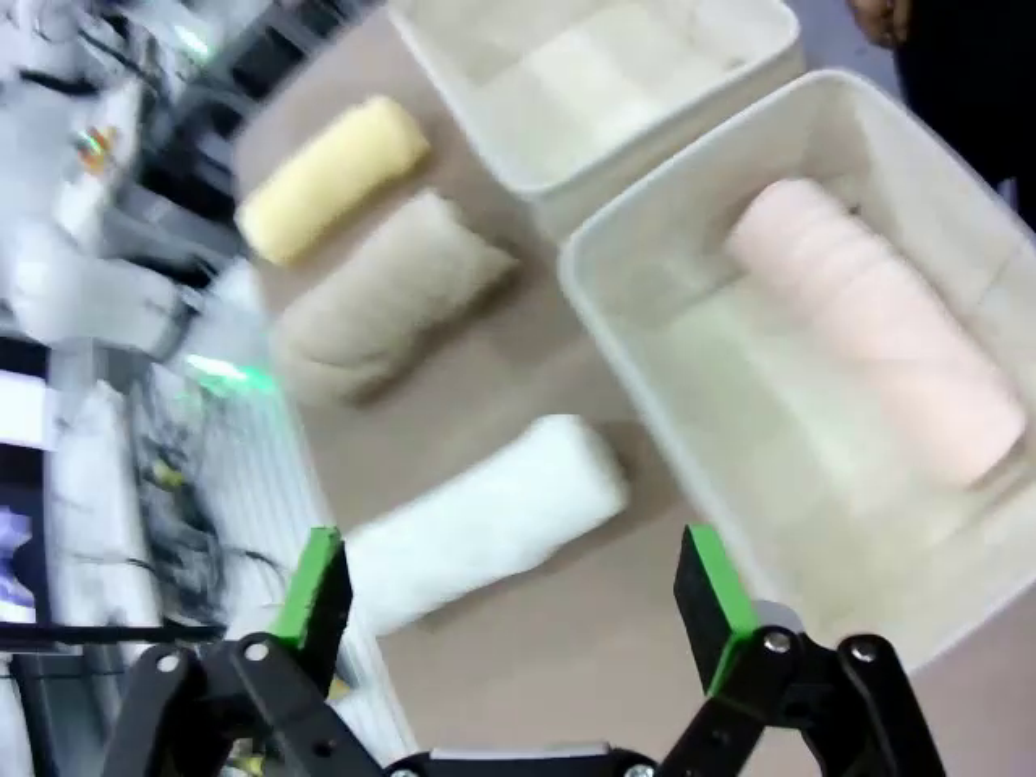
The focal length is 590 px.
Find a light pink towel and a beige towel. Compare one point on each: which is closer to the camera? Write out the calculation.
Light pink towel: pixel (839, 274), depth ≈ 29.4 cm
Beige towel: pixel (347, 335), depth ≈ 45.7 cm
Comparison: 29.4 < 45.7
Answer: light pink towel
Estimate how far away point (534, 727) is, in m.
0.389
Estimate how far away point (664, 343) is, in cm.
40.6
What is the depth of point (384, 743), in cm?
60.6
